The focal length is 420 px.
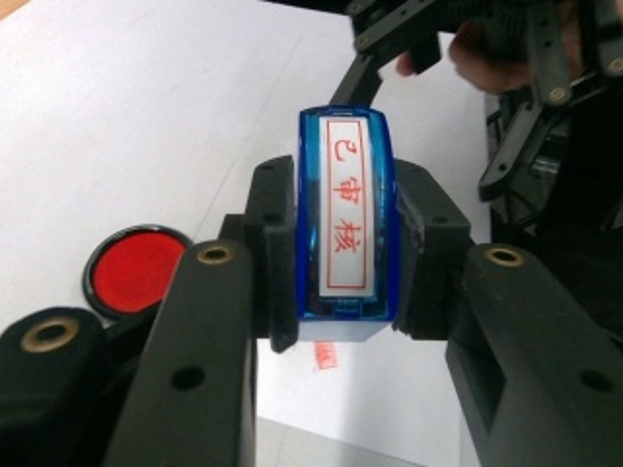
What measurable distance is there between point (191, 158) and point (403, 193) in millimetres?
262

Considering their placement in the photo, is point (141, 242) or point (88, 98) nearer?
point (141, 242)

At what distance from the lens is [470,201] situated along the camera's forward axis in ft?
1.060

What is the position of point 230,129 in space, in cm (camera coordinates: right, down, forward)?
(-6.8, -8.7, 35.3)

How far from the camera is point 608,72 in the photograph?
0.163 m

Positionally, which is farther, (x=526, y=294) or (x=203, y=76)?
(x=203, y=76)

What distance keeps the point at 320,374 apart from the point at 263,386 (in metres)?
0.031

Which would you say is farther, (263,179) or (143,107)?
(143,107)

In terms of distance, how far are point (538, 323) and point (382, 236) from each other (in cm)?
4.2

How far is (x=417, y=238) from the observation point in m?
0.086

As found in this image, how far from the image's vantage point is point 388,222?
0.099 metres

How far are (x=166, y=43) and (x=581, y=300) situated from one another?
42.8cm

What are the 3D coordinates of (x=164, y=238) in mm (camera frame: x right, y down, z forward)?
(-93, 3, 265)

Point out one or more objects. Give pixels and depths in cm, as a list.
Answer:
- blue translucent plastic stamp (347, 222): 9.8 cm

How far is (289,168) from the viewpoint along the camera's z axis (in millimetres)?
109

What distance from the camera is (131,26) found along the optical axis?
44.2 centimetres

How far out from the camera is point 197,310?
2.51 inches

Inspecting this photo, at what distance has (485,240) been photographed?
0.301m
